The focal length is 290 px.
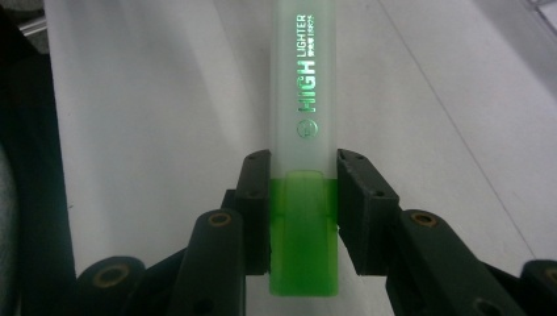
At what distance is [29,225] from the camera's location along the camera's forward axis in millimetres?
162

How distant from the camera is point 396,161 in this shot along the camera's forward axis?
140mm

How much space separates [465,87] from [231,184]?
0.131 meters

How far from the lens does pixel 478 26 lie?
0.159 meters

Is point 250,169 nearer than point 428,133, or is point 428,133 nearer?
point 250,169

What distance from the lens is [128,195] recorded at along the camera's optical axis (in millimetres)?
146

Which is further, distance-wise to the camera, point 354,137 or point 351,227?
point 354,137

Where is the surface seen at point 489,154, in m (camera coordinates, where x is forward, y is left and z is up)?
(0.137, -0.103, 0.001)

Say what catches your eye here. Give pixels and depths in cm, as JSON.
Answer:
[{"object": "green highlighter", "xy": [302, 99], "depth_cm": 8.6}]

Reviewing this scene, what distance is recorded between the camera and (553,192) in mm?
130

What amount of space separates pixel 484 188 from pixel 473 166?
11 millimetres

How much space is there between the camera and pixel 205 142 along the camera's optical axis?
0.151 metres

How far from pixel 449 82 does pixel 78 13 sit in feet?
0.744

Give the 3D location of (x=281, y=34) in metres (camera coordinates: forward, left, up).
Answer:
(0.088, -0.001, 0.038)

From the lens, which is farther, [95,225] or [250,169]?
[95,225]

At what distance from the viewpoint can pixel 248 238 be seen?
0.073 metres

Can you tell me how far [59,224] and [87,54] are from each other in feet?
0.333

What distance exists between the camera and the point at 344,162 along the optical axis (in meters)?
0.087
